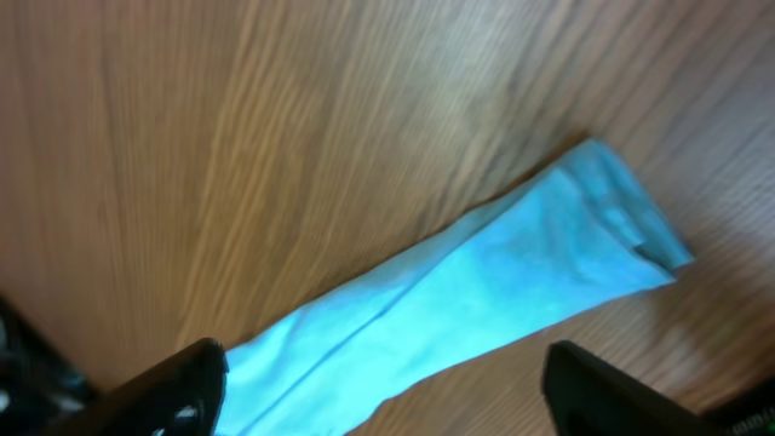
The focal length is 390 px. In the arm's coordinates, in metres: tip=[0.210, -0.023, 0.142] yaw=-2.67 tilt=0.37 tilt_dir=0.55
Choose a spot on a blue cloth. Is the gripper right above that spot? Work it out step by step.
Blue cloth: pixel (569, 244)
Going straight down, the gripper lands at: (483, 166)
Gap right in the picture ≈ 0.053 m
Gap up in the picture ≈ -0.035 m
Picture right, in the arm's axes = (cos(yaw), sin(yaw)) = (cos(-2.67), sin(-2.67)) = (-0.891, -0.454)
Picture up, in the arm's axes = (-sin(yaw), cos(yaw)) = (0.454, -0.891)
Move = gap right × picture right + gap up × picture up = 0.053 × (-0.891, -0.454) + (-0.035) × (0.454, -0.891) = (-0.063, 0.007) m
Target = tip + move = (0.210, -0.023) + (-0.063, 0.007) = (0.147, -0.016) m
Length of the move = √((-0.063)² + 0.007²) = 0.063 m
Lined up (within 0.02 m)? 0.063 ≥ 0.02, so no
